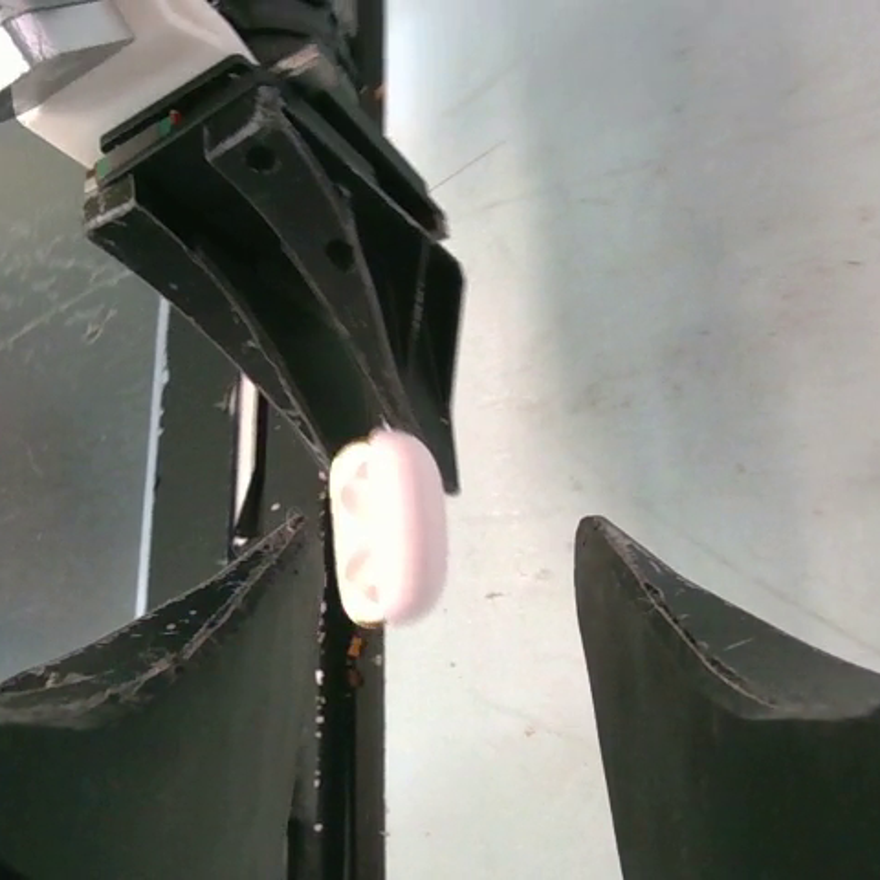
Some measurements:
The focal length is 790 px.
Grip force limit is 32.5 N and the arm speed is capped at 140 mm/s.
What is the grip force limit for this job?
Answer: 32.5 N
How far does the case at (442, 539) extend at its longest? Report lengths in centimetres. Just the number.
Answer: 5.6
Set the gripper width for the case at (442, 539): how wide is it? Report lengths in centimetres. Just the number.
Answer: 3.3
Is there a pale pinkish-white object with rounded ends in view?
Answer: Yes, there is
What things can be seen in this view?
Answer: Black gripper fingers, another robot gripper, a small pale rounded object, a light tabletop
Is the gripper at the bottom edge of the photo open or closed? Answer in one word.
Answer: Open
